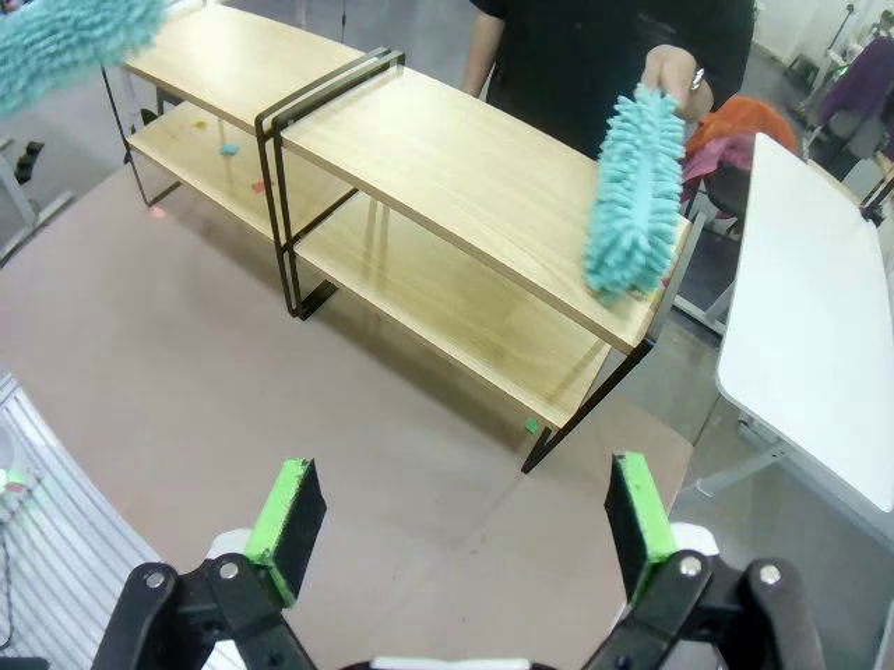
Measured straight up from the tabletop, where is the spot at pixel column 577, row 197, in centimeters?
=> roughly 34.0 cm
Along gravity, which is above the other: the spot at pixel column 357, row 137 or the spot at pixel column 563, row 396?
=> the spot at pixel column 357, row 137
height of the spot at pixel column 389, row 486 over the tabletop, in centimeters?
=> roughly 0.0 cm
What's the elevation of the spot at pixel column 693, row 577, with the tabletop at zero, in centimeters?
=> roughly 57.0 cm
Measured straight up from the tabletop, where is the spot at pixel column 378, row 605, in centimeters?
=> roughly 0.0 cm
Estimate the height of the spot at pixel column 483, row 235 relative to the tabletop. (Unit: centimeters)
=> roughly 33.9 cm
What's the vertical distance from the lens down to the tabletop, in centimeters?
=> roughly 65.1 cm
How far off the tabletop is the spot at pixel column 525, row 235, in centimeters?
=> roughly 33.9 cm
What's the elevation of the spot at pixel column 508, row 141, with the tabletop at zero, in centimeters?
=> roughly 34.0 cm
